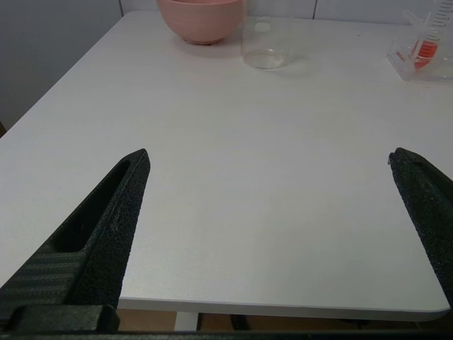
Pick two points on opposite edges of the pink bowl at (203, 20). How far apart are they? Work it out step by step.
True size ≈ 11.8 cm
Opposite edges: (165, 22), (239, 22)
Size in the image = 239 - 165 = 74 px
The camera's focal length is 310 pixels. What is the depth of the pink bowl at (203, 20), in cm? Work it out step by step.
Depth = focal length × true size / size in the image = 310 × 11.8 / 74 = 49.4 cm
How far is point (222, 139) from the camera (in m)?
0.334
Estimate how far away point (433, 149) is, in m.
0.334
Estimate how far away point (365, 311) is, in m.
0.207
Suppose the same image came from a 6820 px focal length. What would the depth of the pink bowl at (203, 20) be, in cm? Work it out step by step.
Depth = focal length × true size / size in the image = 6820 × 11.8 / 74 = 1087.5 cm
